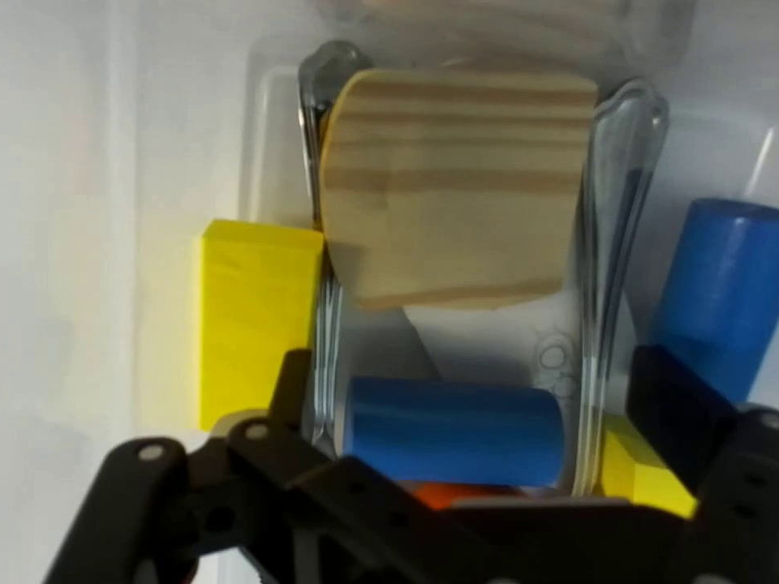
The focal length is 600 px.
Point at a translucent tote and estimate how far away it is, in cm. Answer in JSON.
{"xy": [44, 243], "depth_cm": 16.8}
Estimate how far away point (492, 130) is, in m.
0.15
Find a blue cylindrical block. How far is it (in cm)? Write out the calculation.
Position in the image: (453, 429)
Edges: (348, 426), (563, 438)
Span in the image = √((563 - 348)² + (438 - 426)²) = 215 px
Physical span ≈ 6.1 cm
Depth = focal length × physical span / span in the image = 600 × 6.1 / 215 = 17.0 cm
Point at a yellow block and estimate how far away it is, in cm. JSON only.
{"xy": [258, 317], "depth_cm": 15.5}
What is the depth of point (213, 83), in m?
0.16
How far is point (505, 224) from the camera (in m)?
0.16
